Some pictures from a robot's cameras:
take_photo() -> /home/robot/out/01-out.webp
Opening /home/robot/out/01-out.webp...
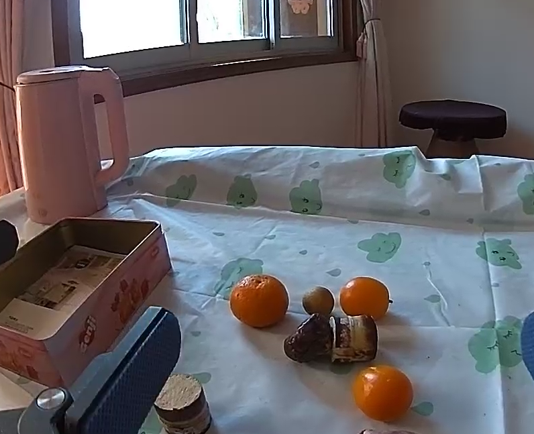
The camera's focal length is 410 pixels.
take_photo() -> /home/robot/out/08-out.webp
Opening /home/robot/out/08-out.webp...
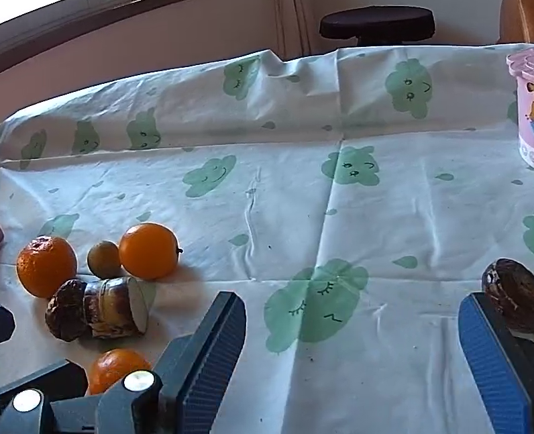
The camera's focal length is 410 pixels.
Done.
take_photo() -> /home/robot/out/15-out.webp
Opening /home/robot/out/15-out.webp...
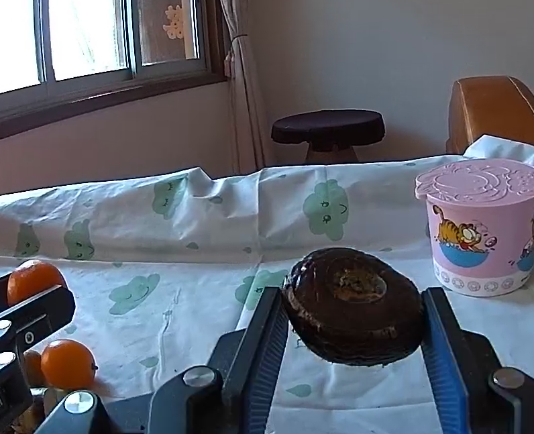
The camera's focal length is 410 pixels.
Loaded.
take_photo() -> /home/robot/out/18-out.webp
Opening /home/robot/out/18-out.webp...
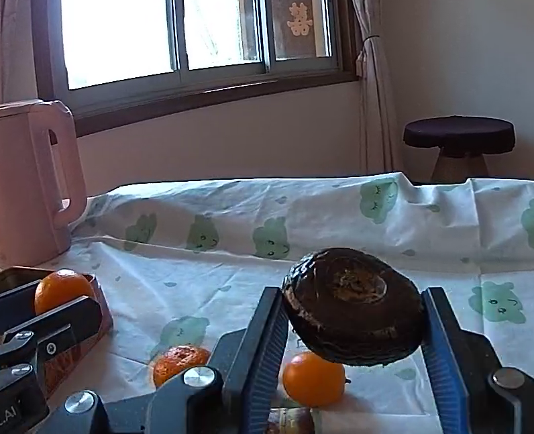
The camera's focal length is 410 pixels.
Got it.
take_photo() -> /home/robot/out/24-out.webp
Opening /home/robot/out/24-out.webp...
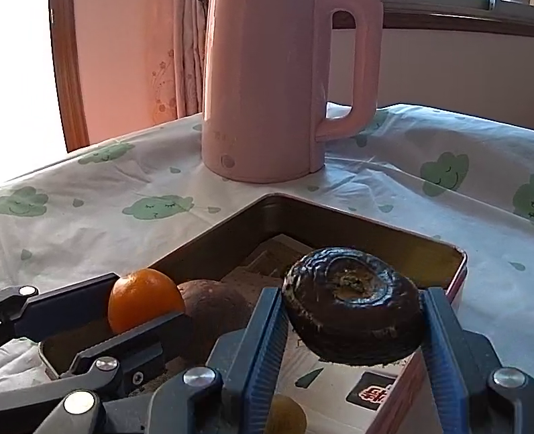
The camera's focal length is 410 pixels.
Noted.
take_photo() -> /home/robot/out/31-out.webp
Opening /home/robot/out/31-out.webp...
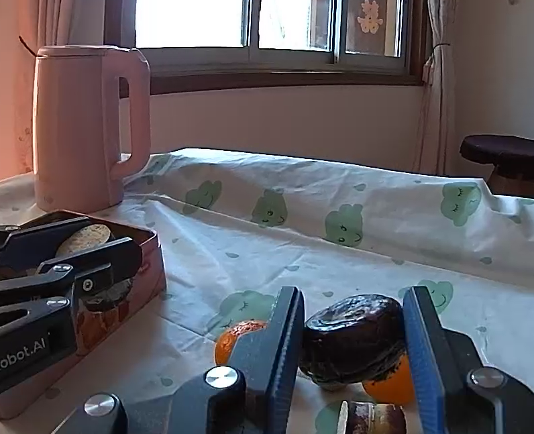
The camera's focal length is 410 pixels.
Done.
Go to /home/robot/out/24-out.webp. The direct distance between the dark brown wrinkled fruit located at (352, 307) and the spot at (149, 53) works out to 100.8 cm.
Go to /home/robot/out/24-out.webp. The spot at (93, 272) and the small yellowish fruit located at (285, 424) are 20.4 cm apart.
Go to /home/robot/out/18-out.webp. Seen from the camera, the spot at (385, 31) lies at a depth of 240.5 cm.
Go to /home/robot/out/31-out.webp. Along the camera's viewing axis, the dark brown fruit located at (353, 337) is 10.4 cm out.
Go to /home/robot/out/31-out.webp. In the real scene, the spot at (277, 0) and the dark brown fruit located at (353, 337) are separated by 180.0 cm, point to point.
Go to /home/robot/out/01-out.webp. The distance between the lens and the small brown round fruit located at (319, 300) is 32.7 cm.
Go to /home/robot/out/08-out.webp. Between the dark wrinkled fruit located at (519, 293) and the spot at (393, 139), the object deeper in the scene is the spot at (393, 139).
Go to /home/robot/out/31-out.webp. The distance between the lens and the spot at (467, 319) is 28.8 cm.
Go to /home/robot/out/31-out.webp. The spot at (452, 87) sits 218.6 cm from the camera.
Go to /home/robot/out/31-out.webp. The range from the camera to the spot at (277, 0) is 162.2 cm.
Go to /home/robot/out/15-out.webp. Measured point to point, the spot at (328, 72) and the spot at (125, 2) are 131.0 cm apart.
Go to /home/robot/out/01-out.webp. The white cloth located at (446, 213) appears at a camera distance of 45.2 cm.
